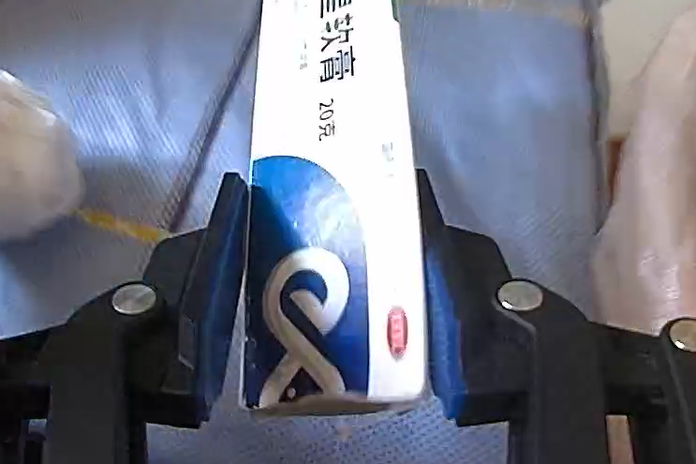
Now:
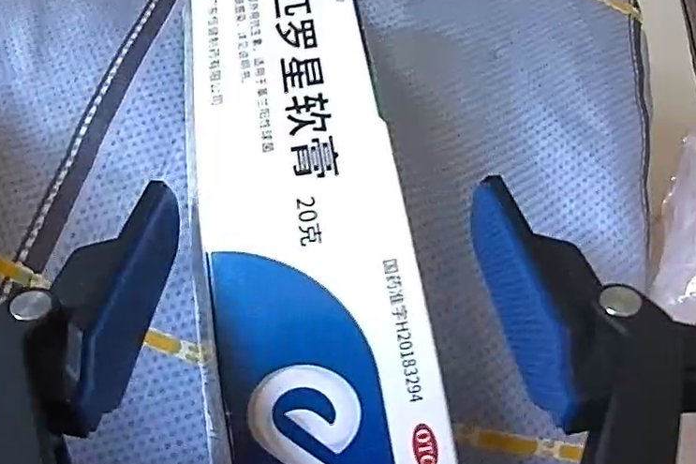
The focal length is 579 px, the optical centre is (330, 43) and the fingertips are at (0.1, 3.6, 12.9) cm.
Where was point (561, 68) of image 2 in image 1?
[524, 71]
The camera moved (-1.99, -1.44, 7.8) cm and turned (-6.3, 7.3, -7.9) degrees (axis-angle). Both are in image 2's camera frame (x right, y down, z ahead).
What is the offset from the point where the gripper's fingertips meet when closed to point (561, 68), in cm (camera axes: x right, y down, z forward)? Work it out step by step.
In image 1: (524, 71)
Lens distortion: small
Corrected for the turn = (524, 71) rotated by (6.3, -7.3, 7.9) degrees = (444, 28)
Parallax in x = 444 - 561 = -117 px
Pixels from centre = 444 - 330 = 114 px
Depth = (focal length × move right - pixels from centre × move ahead) / parallax = (579 × (-1.99) - 114 × 7.8) / (-117) = (-1152.21 - 889.2) / (-117) = -2041.41 / (-117) = 17.4 cm
Right of the camera ≈ 7.4 cm
Down from the camera ≈ 0.8 cm
Offset = (right, down, depth) - fingertips = (7.4, 0.8, 17.4) - (0.1, 3.6, 12.9) = (7.3, -2.8, 4.5) cm
Between the fingers? no
